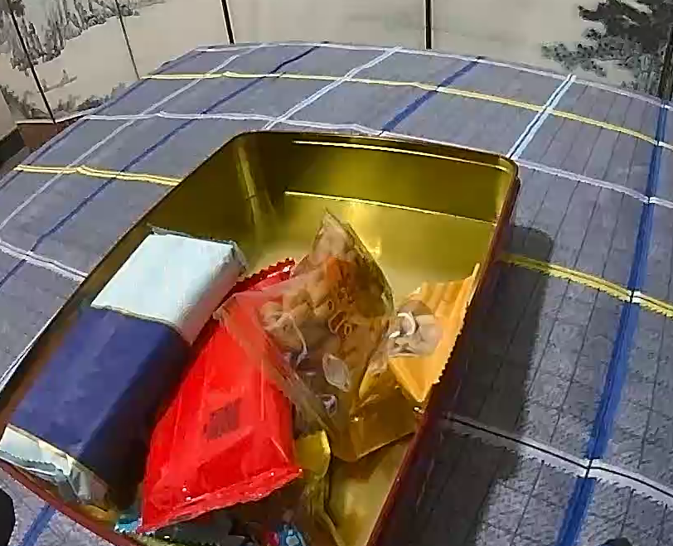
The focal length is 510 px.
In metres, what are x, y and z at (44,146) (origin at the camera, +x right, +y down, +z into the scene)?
(-0.371, -0.182, 0.560)

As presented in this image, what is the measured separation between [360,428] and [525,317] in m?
0.108

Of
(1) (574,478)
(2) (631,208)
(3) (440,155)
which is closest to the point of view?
(1) (574,478)

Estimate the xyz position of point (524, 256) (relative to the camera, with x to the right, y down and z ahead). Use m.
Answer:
(0.102, -0.012, 0.267)

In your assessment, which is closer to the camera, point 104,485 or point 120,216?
point 104,485

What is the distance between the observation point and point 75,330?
18.8 cm

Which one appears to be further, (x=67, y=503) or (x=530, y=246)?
(x=530, y=246)

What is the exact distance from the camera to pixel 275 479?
0.128m

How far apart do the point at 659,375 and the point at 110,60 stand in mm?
1766

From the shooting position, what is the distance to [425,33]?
1.031 meters

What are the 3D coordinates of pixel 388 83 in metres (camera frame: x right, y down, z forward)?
(0.044, -0.193, 0.488)

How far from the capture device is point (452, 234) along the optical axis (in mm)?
286

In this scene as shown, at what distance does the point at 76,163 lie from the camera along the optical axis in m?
0.480

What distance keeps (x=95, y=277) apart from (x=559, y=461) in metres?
0.225

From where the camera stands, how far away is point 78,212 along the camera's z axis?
1.293 ft

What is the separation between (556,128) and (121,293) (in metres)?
0.350

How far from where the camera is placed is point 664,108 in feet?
1.398

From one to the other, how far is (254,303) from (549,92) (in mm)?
398

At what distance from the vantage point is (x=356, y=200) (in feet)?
1.050

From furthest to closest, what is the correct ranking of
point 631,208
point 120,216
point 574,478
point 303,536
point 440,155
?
point 120,216
point 631,208
point 440,155
point 574,478
point 303,536

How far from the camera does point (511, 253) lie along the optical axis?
0.886 feet

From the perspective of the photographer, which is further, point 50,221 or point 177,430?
point 50,221

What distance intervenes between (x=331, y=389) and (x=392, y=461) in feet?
0.146
